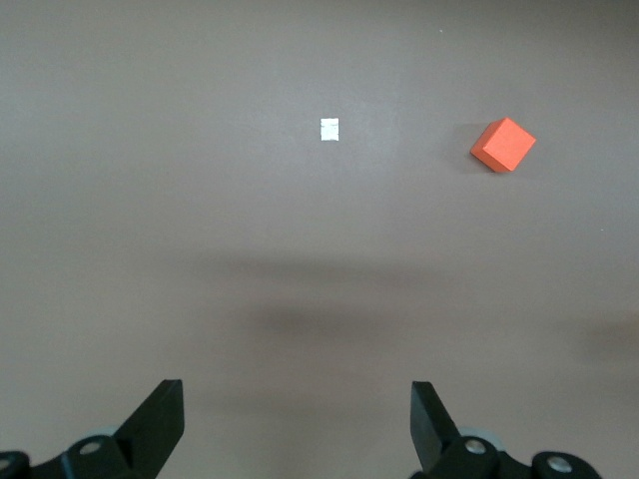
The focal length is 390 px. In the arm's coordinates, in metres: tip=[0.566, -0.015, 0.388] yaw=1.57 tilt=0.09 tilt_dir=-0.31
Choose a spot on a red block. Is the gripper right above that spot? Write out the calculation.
Red block: pixel (504, 144)
Where the gripper would land: (323, 238)
Offset right in the picture ≈ 0.233 m
Offset up in the picture ≈ 0.124 m
Picture right, in the arm's axes = (cos(yaw), sin(yaw)) = (cos(1.57), sin(1.57)) = (0.001, 1.000)
Picture up, in the arm's axes = (-sin(yaw), cos(yaw)) = (-1.000, 0.001)
Move = offset right × picture right + offset up × picture up = 0.233 × (0.001, 1.000) + 0.124 × (-1.000, 0.001) = (-0.124, 0.233) m
New position = tip + move = (0.566, -0.015) + (-0.124, 0.233) = (0.442, 0.218) m
Distance to move = √((-0.124)² + 0.233²) = 0.264 m
Lined up (within 0.02 m)? 0.264 ≥ 0.02, so no
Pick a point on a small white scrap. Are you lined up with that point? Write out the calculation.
Small white scrap: pixel (329, 125)
Where the gripper would land: (323, 238)
Offset right in the picture ≈ 0.013 m
Offset up in the picture ≈ 0.158 m
Picture right, in the arm's axes = (cos(yaw), sin(yaw)) = (cos(1.57), sin(1.57)) = (0.001, 1.000)
Picture up, in the arm's axes = (-sin(yaw), cos(yaw)) = (-1.000, 0.001)
Move = offset right × picture right + offset up × picture up = 0.013 × (0.001, 1.000) + 0.158 × (-1.000, 0.001) = (-0.158, 0.013) m
New position = tip + move = (0.566, -0.015) + (-0.158, 0.013) = (0.408, -0.002) m
Distance to move = √((-0.158)² + 0.013²) = 0.159 m
Lined up (within 0.02 m)? 0.159 ≥ 0.02, so no
